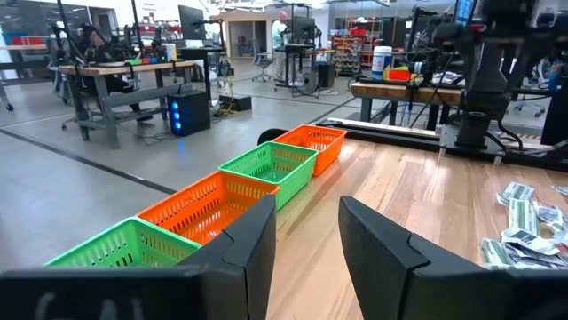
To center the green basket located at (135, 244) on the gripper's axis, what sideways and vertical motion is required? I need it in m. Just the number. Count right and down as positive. [-0.181, 0.141]
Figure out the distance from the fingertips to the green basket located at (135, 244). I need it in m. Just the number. 0.288
